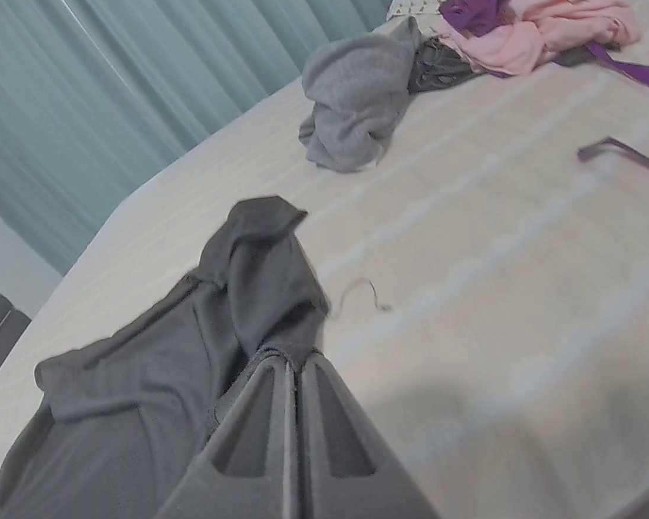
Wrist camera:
| straight-line distance point (37, 145) to point (29, 116) (cm) | 19.1 |
| straight-line distance point (38, 248) to point (147, 29) (cm) | 196.2 |
| straight-line distance point (330, 85) to point (539, 110) (cm) | 24.2 |
| camera-to-point (37, 145) distance (cm) | 130.9 |
| point (147, 29) distance from viewpoint (cm) | 105.4 |
